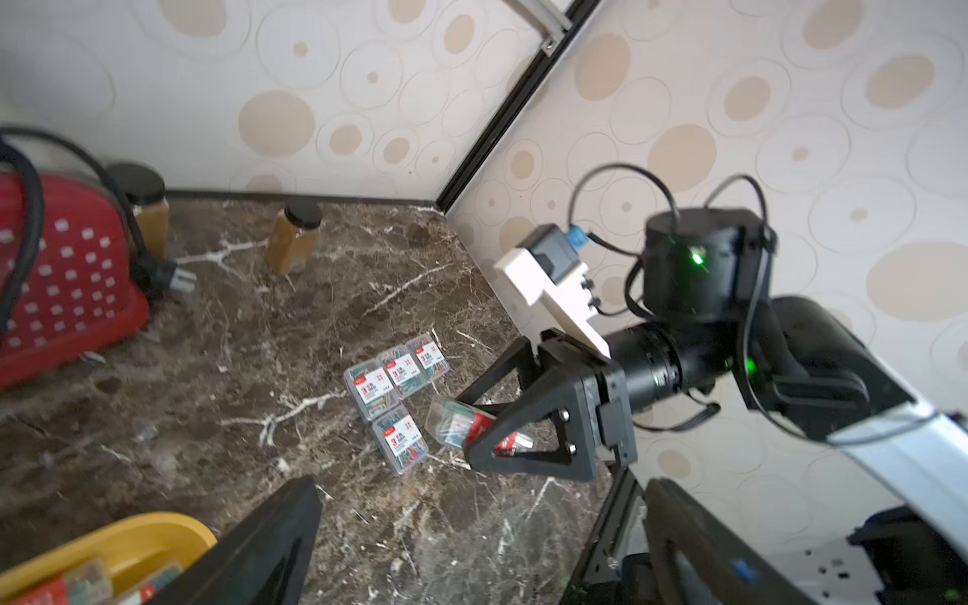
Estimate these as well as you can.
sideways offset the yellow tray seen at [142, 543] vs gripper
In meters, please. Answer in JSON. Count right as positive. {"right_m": -0.257}
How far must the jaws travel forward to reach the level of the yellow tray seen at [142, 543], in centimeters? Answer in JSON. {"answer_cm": 9.0}
